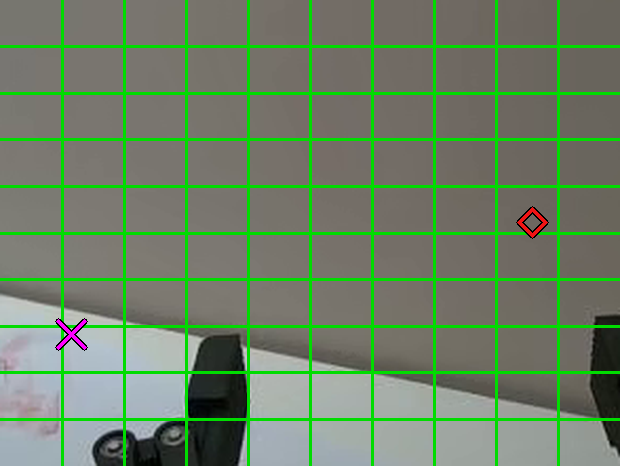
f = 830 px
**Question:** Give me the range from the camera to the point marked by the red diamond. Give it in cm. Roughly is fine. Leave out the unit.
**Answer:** 41

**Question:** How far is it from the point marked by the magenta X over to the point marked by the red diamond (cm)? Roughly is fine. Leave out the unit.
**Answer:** 29

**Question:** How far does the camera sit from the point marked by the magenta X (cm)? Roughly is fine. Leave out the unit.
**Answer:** 54

